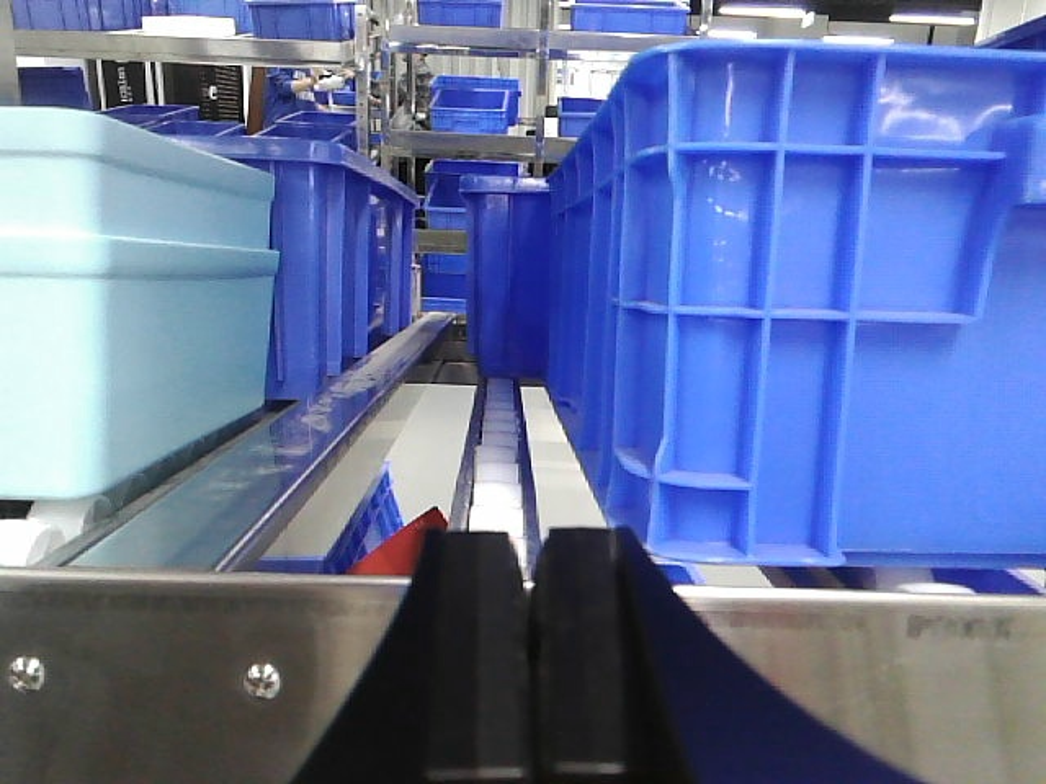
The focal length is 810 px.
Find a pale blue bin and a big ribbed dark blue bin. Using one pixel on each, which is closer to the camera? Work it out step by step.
Pale blue bin: at (123, 312), depth ≈ 32.5 cm
Big ribbed dark blue bin: at (801, 294), depth ≈ 26.9 cm
Comparison: 26.9 < 32.5
Closer to the camera: big ribbed dark blue bin
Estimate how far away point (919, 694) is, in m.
0.210
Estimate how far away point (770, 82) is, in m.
0.257
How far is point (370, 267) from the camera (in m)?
0.649
